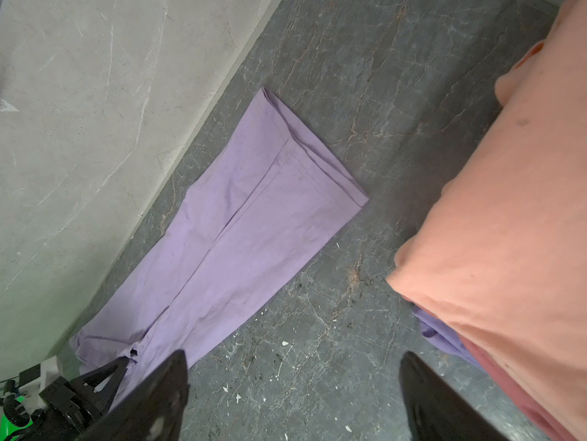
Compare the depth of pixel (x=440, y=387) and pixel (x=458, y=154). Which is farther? pixel (x=458, y=154)
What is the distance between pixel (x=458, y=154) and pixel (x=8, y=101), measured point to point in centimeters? 50
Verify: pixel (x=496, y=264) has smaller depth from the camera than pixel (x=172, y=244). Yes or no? Yes
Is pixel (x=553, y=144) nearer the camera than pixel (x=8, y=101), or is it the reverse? pixel (x=553, y=144)
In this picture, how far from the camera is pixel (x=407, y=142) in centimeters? 25
